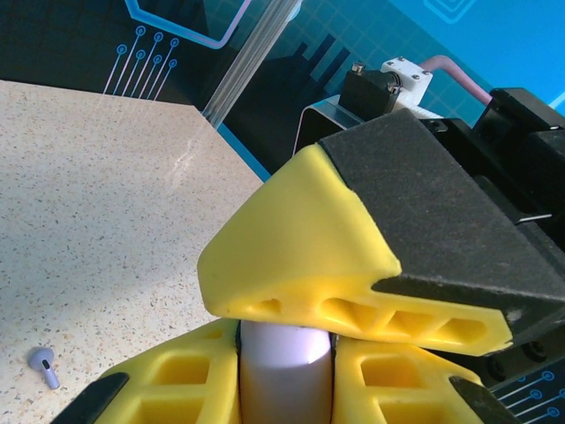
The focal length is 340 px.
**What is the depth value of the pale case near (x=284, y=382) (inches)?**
2.7 inches

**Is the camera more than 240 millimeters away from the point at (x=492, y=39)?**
Yep

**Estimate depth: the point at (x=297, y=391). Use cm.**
7.0 centimeters

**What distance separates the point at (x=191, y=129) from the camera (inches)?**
27.6 inches

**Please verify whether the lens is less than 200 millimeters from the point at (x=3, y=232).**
Nope

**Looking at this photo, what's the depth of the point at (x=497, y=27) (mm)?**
555 millimeters

